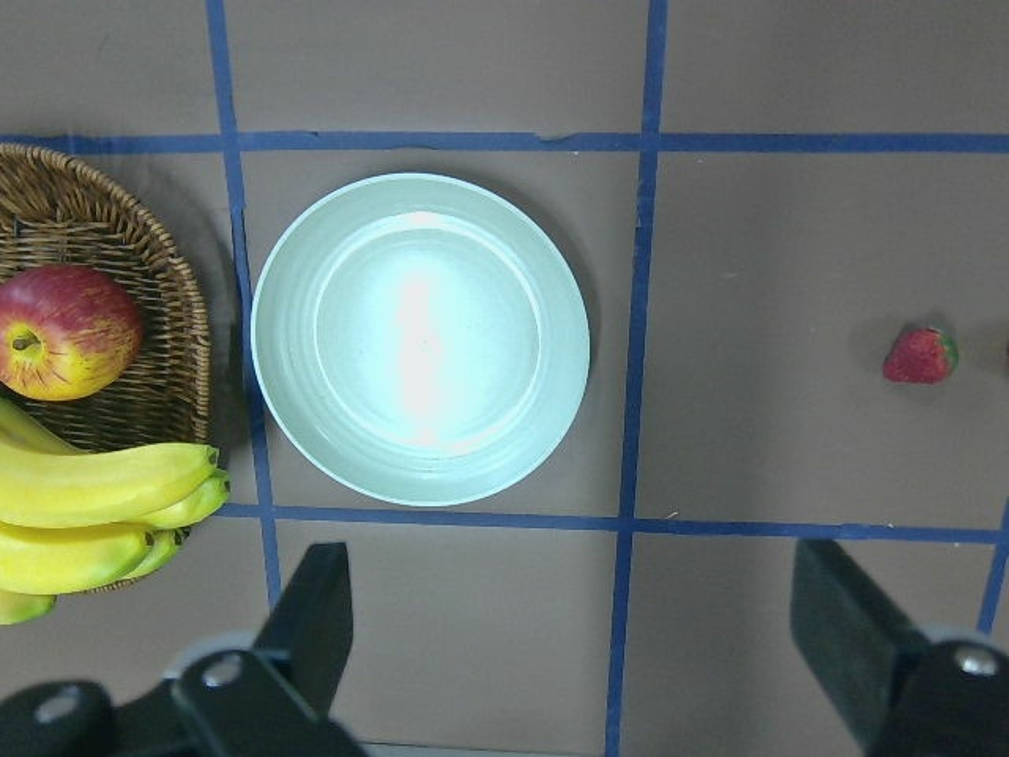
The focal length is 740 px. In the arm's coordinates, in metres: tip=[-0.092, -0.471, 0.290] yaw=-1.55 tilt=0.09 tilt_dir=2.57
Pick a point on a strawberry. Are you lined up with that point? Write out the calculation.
Strawberry: pixel (923, 355)
Spot straight below the gripper: (571, 312)
Offset right in the image ≈ 0.196 m
Offset up in the image ≈ -0.025 m
Image right, in the arm's axes = (cos(yaw), sin(yaw)) = (cos(-1.55), sin(-1.55)) = (0.021, -1.000)
Image up, in the arm's axes = (-sin(yaw), cos(yaw)) = (1.000, 0.021)
Move = offset right * image right + offset up * image up = 0.196 * (0.021, -1.000) + (-0.025) * (1.000, 0.021) = (-0.021, -0.197) m
Goal = tip + move = (-0.092, -0.471) + (-0.021, -0.197) = (-0.113, -0.668) m
Distance to move = sqrt((-0.021)^2 + (-0.197)^2) = 0.198 m
Lined up (within 0.02 m)? 0.198 >= 0.02, so no
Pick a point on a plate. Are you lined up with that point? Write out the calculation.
Plate: pixel (421, 324)
Spot straight below the gripper: (571, 312)
Offset right in the image ≈ -0.089 m
Offset up in the image ≈ -0.009 m
Image right, in the arm's axes = (cos(yaw), sin(yaw)) = (cos(-1.55), sin(-1.55)) = (0.021, -1.000)
Image up, in the arm's axes = (-sin(yaw), cos(yaw)) = (1.000, 0.021)
Move = offset right * image right + offset up * image up = -0.089 * (0.021, -1.000) + (-0.009) * (1.000, 0.021) = (-0.011, 0.089) m
Goal = tip + move = (-0.092, -0.471) + (-0.011, 0.089) = (-0.103, -0.382) m
Distance to move = sqrt((-0.011)^2 + 0.089^2) = 0.090 m
Lined up (within 0.02 m)? 0.090 >= 0.02, so no
